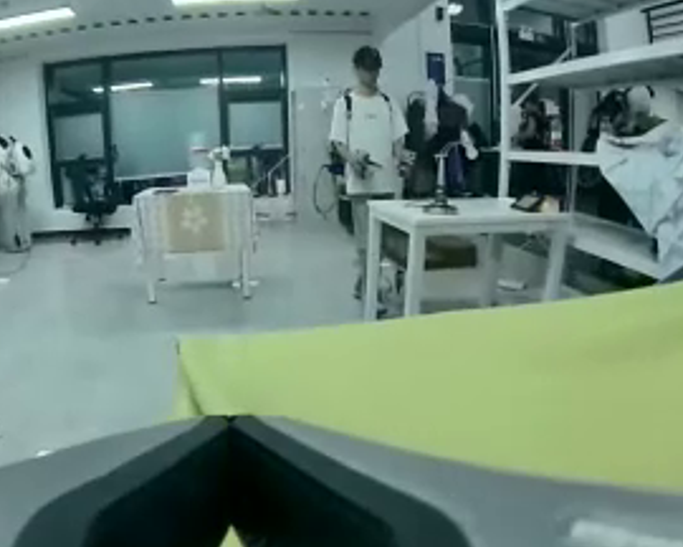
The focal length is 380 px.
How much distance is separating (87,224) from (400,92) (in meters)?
4.621

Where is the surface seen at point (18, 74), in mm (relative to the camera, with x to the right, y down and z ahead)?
(-3928, -2512, 3232)

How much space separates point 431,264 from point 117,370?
268.7 cm

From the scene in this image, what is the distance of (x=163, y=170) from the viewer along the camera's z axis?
431.6cm

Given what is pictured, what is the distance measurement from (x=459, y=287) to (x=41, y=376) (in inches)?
112.21

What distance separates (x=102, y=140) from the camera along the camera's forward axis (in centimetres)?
392.7

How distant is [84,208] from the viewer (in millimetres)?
3885

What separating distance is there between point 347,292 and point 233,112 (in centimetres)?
294.7

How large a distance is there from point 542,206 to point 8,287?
12.221 feet

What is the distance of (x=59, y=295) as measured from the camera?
2409 mm

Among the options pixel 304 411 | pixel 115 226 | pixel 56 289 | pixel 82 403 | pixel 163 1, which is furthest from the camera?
pixel 115 226

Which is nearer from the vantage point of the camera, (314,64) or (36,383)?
(36,383)

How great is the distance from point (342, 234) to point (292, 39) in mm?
2569

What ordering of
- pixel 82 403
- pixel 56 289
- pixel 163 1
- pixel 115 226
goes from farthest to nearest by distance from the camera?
1. pixel 115 226
2. pixel 163 1
3. pixel 56 289
4. pixel 82 403

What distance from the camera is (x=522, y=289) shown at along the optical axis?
2.968 metres

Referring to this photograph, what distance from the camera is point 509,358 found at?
2.414 ft

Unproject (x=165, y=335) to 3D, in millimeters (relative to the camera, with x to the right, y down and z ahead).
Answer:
(-992, 384, 2043)

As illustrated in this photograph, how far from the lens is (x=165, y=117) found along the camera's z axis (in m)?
4.106

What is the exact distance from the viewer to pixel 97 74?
11.939ft

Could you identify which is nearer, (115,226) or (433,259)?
(433,259)

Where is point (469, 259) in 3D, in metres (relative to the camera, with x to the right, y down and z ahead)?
(1.155, -0.113, 3.562)

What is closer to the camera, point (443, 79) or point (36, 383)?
point (36, 383)

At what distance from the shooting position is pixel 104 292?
2542 millimetres
